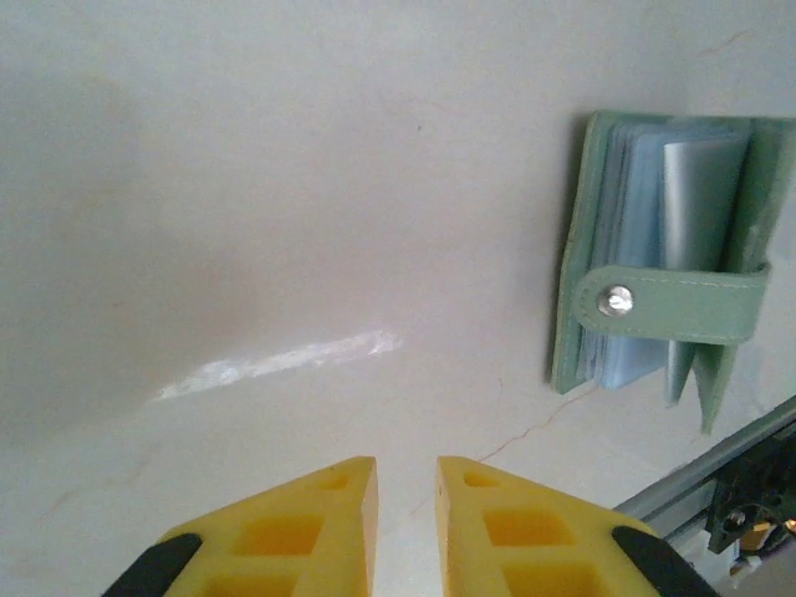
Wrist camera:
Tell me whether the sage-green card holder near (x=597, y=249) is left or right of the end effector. Right.
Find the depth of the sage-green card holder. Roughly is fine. Around 167 mm.
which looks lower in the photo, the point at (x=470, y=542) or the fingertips The point at (x=470, y=542).
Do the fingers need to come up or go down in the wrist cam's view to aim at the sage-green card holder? Up.
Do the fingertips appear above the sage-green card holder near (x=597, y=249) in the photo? No.
